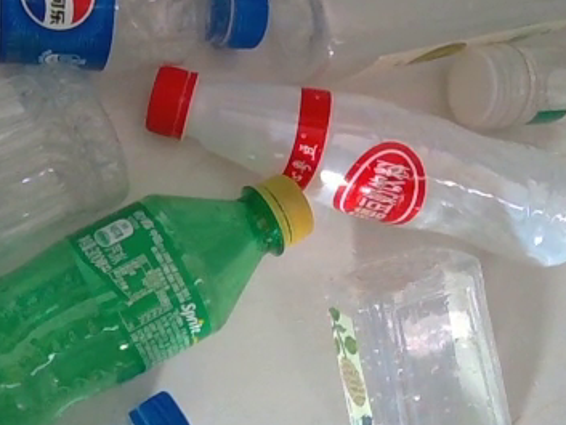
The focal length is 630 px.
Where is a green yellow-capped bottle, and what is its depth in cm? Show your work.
Position in the image: (92, 319)
Edge pixels: (84, 228), (153, 366)
Span in pixels = sqrt((153 - 84)^2 + (366 - 228)^2) = 154 px
True span: about 5.6 cm
Depth = focal length * true span / span in pixels = 630 * 5.6 / 154 = 22.9 cm
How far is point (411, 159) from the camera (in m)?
0.263
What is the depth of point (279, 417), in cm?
29.4
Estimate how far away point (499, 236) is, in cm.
28.1
